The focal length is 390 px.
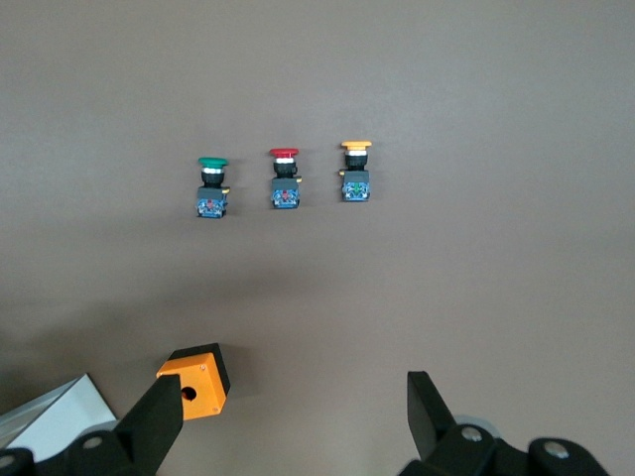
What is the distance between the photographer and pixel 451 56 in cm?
49.0

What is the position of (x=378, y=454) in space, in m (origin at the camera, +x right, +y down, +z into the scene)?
(0.094, 0.346, 0.613)

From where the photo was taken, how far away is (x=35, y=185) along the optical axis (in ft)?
1.729

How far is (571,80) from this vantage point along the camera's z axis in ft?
1.624

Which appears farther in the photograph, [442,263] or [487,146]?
[442,263]

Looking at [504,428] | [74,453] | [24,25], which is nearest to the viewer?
[74,453]

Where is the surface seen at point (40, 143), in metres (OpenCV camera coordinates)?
(-0.379, -0.131, 0.515)

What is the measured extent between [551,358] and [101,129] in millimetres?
725

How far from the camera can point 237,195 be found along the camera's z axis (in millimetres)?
529

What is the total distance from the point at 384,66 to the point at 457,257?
0.278m

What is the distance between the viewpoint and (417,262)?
547 mm

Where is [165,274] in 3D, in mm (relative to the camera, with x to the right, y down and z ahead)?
(-223, 50, 552)

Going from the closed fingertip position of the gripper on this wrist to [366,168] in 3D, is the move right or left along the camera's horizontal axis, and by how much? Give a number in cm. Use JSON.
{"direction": "right", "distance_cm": 7.4}

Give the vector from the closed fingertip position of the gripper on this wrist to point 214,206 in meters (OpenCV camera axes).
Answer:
(-0.127, -0.103, 0.341)

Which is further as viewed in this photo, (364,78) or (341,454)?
(341,454)

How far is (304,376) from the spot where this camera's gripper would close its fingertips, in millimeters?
446

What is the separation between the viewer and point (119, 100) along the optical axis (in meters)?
0.504

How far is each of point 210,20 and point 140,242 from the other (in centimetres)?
31.1

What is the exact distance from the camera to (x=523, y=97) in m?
0.500

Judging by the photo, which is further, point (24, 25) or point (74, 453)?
point (24, 25)

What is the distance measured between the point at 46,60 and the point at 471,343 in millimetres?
704

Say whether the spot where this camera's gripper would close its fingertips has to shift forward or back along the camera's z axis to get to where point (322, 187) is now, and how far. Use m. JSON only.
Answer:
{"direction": "forward", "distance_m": 0.363}

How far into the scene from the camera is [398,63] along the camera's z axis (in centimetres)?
49.3

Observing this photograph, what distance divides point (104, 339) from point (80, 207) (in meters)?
0.200

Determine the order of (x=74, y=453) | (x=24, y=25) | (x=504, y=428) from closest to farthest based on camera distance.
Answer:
(x=74, y=453)
(x=24, y=25)
(x=504, y=428)

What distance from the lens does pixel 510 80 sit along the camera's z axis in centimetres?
49.6

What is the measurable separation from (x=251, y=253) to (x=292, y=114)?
0.198 m
